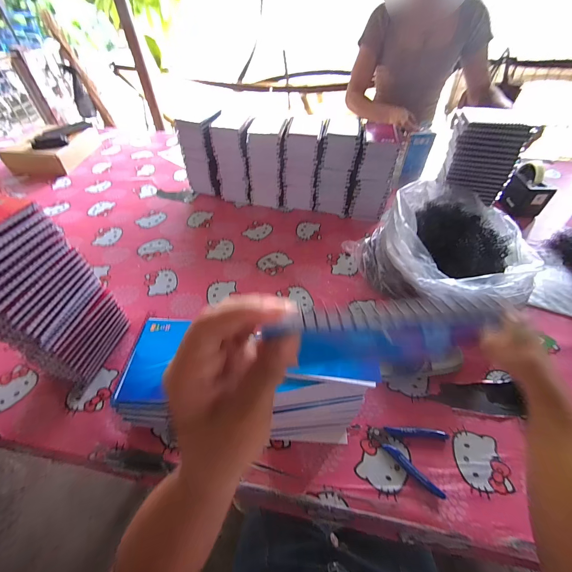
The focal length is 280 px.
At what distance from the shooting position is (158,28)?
179.6 centimetres

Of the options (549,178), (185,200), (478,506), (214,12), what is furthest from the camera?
(214,12)

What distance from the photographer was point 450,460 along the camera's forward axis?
0.42 metres

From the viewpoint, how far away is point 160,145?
120.2 cm

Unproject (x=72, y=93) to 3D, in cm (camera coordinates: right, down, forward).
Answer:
(-119.9, -108.5, 158.2)

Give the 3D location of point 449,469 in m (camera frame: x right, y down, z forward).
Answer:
(0.239, 0.269, 0.411)

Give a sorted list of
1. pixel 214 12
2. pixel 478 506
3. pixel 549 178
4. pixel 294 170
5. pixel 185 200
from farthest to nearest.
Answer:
pixel 214 12, pixel 549 178, pixel 185 200, pixel 294 170, pixel 478 506

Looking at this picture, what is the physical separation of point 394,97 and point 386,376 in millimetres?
1275

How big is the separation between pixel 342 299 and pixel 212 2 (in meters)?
1.99

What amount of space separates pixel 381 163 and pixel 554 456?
64.8cm

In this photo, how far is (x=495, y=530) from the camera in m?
0.37

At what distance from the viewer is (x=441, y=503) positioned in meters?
0.38

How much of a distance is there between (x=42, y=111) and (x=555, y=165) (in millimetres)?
2369

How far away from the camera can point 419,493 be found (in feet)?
1.29

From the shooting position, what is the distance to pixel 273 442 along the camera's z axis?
43.5 centimetres

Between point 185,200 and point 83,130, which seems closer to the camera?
point 185,200

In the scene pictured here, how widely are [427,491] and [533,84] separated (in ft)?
6.69

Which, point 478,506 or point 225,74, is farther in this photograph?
point 225,74

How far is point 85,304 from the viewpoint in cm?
46.5

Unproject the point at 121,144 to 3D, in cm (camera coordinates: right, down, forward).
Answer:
(-70.6, -60.5, 120.7)

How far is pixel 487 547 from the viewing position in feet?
1.17

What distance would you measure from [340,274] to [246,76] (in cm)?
163.4
